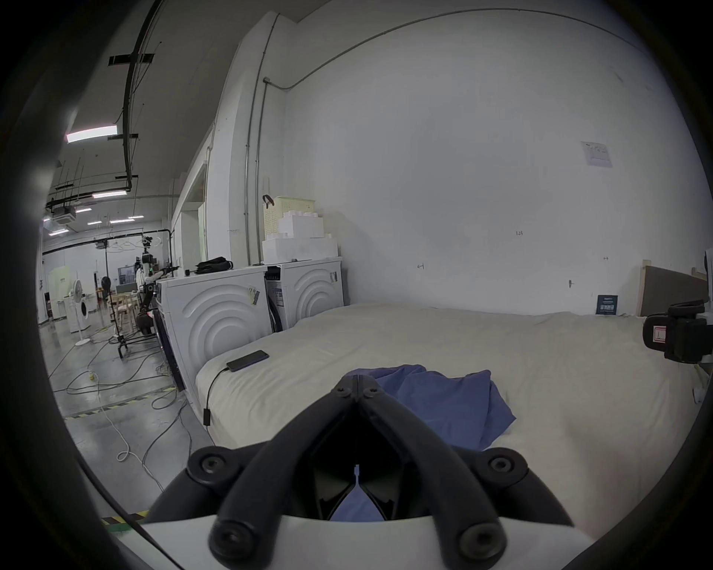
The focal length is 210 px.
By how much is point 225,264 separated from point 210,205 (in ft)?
4.687

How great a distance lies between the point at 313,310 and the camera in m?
1.347

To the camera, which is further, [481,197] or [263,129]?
[263,129]

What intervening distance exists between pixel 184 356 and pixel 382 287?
1.297 m

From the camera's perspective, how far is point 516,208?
3.019ft

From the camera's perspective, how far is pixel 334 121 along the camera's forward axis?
4.982 ft

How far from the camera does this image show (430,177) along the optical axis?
3.885 ft

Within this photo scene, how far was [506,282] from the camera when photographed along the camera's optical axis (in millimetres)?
1027

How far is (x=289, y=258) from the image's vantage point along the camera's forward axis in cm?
123.6

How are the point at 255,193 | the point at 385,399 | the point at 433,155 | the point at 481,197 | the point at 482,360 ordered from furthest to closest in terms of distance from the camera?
the point at 255,193
the point at 433,155
the point at 481,197
the point at 482,360
the point at 385,399

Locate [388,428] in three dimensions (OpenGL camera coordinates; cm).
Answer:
(1.1, -5.2, -6.5)

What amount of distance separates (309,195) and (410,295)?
50.70 inches

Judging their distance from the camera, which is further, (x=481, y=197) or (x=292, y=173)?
(x=292, y=173)

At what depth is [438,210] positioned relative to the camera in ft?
3.949

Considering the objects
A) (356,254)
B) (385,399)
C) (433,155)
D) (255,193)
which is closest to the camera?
(385,399)

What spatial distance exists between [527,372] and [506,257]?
2.576ft

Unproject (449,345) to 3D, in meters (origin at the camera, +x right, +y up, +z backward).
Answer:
(0.341, -0.221, -0.714)

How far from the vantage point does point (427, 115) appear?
42.51 inches

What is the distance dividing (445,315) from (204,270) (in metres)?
1.378

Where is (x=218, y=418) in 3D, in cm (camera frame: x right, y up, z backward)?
(-40.2, -38.4, -44.2)

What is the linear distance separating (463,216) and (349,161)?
3.261 feet

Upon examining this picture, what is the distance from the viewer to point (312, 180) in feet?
5.796
